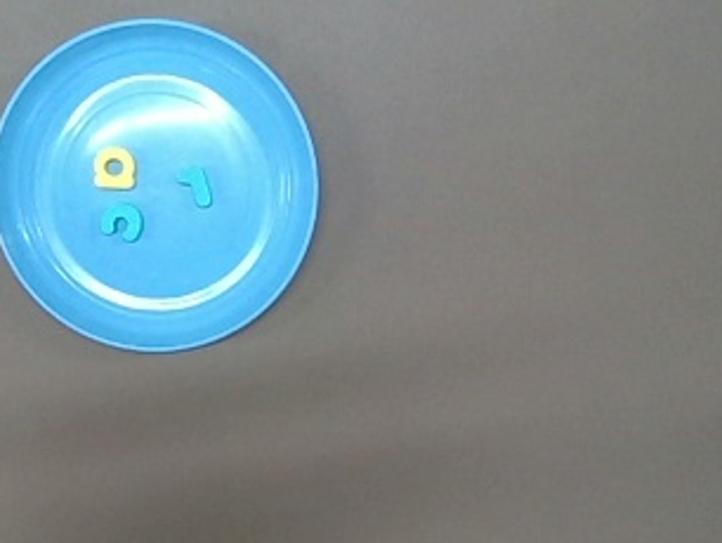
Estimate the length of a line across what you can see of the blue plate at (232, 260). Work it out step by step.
True span ≈ 19.9 cm
Edges: (154, 20), (154, 352)
Apparent span = 352 − 20 = 332 px
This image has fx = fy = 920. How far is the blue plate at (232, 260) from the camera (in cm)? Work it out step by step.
Depth = focal length × true span / apparent span = 920 × 19.9 / 332 = 55.1 cm
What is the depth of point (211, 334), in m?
0.570
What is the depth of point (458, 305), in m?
0.590
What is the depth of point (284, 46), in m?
0.558
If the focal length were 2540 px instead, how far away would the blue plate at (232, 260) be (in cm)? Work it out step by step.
Depth = focal length × true span / apparent span = 2540 × 19.9 / 332 = 152.2 cm
